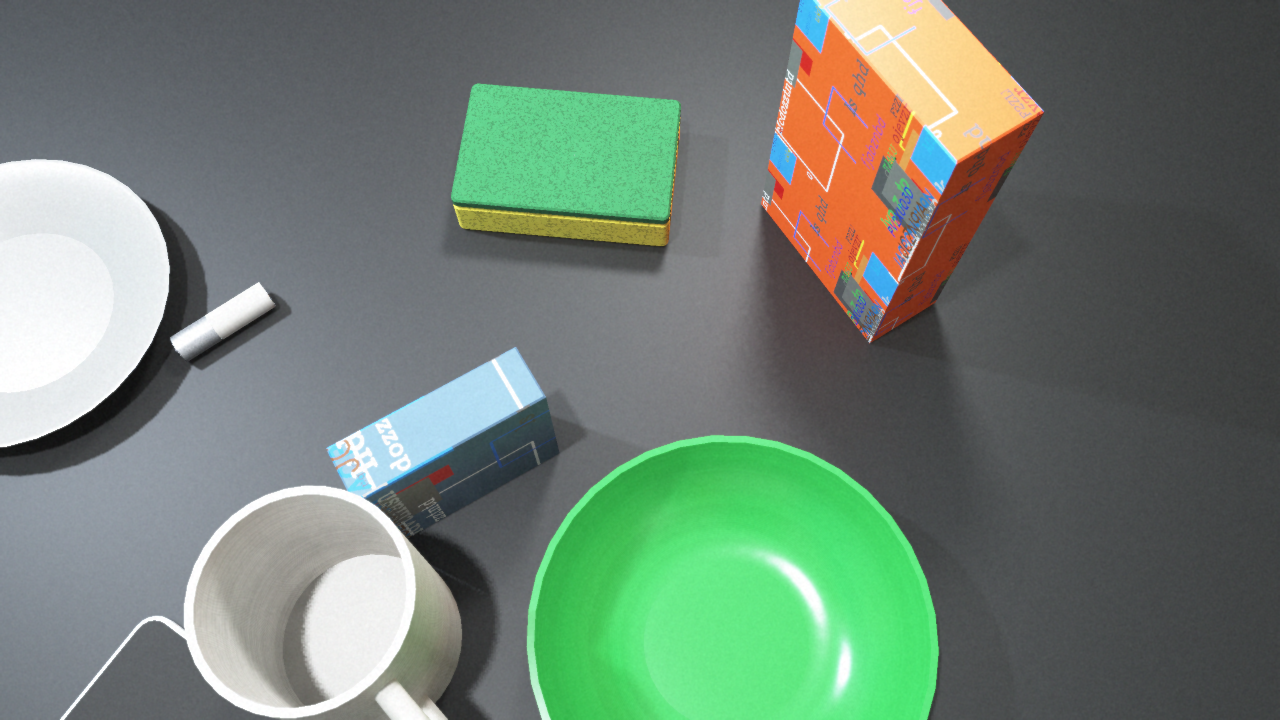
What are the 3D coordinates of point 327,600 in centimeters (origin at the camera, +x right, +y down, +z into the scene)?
(-14.0, 10.8, 49.8)

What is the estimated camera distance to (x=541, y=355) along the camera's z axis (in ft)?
1.794

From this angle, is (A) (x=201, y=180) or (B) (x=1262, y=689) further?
(A) (x=201, y=180)

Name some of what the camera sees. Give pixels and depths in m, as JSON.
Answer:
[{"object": "box", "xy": [450, 445], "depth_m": 0.447}, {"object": "sponge", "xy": [568, 164], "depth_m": 0.553}]

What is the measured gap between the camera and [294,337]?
551 mm

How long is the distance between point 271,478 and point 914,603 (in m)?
0.299

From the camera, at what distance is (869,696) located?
47.0cm

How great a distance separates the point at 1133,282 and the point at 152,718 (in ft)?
1.654

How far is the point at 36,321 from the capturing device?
551 millimetres

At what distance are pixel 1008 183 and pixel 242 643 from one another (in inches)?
16.94

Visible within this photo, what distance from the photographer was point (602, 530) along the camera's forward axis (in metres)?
0.490

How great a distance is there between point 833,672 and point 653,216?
0.748ft

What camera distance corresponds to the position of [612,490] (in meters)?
0.485

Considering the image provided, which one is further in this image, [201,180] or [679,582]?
[201,180]

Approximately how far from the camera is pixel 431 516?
0.504 m

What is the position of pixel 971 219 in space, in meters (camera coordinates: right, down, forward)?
(0.139, -0.059, 0.467)

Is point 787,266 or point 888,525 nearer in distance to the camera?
point 888,525

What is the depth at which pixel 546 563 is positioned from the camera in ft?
1.539
